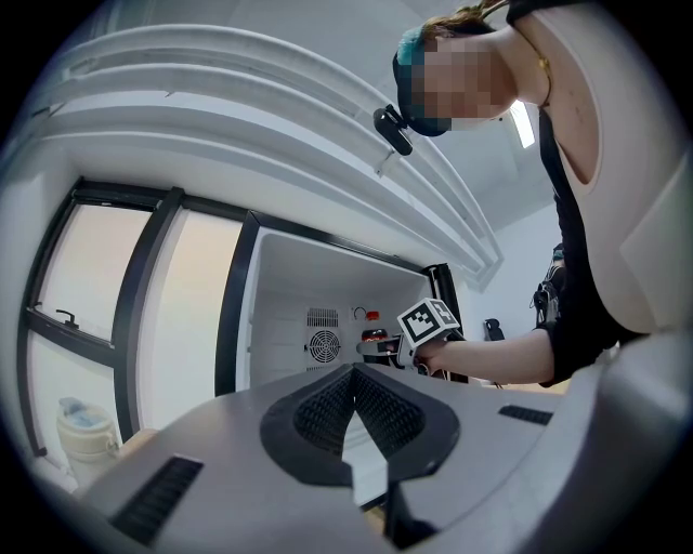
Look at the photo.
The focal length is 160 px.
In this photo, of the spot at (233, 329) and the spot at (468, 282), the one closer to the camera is the spot at (233, 329).
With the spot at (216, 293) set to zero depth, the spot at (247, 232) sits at -479 mm.
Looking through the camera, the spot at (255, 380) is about 283 mm away.
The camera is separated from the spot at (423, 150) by 735 mm.
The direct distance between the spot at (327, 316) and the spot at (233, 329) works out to 297 mm.
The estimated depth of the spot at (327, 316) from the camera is 431 mm.
